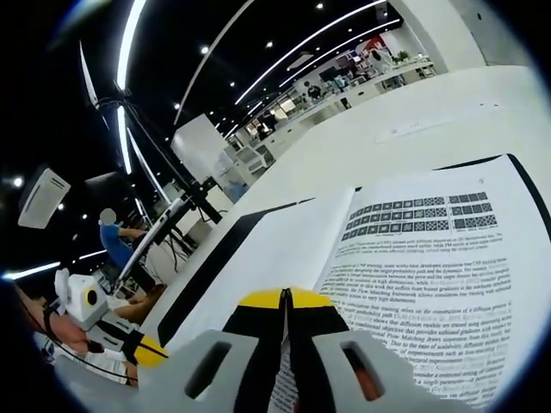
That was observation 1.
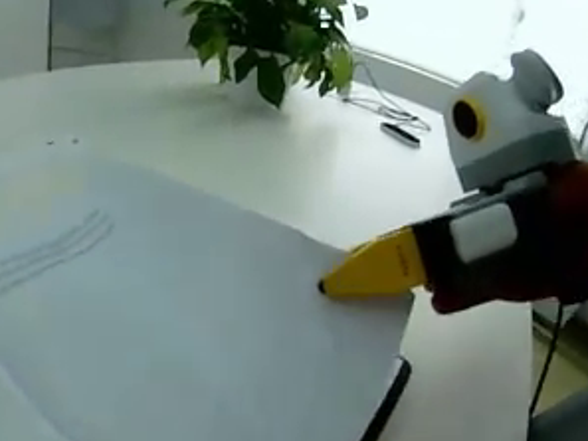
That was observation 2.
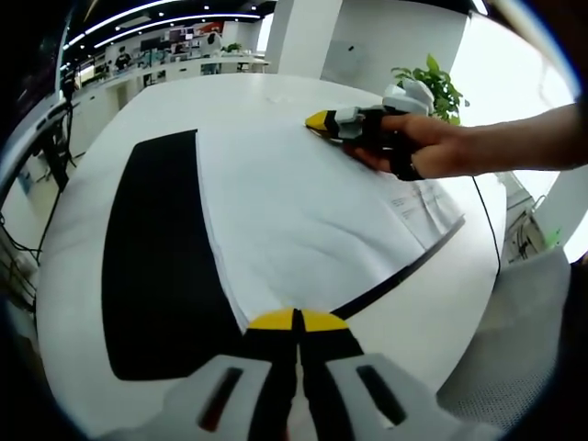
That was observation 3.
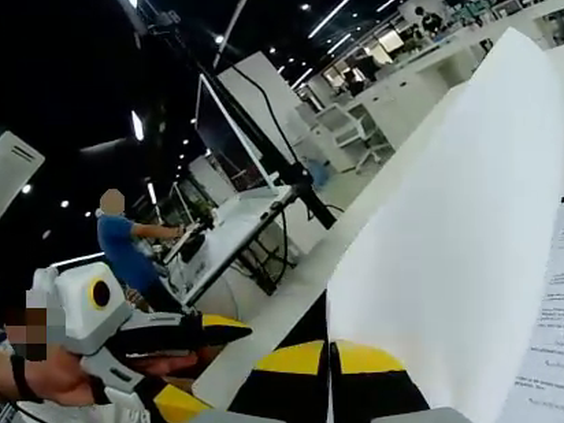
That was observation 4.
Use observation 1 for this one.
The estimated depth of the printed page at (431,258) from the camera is 8 cm.
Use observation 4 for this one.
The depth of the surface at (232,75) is 438 cm.
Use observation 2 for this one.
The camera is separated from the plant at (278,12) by 77 cm.
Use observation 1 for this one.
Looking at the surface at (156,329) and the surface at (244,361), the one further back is the surface at (156,329).
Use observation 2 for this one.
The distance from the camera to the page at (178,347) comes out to 23 cm.
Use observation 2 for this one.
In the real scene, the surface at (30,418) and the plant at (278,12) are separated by 81 cm, point to point.
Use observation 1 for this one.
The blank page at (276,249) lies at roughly 21 cm from the camera.
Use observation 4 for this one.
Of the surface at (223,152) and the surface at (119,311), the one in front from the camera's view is the surface at (119,311).
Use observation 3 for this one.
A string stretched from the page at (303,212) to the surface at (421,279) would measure 14 cm.
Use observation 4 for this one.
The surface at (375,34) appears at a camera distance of 465 cm.
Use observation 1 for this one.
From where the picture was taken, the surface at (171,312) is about 26 cm away.
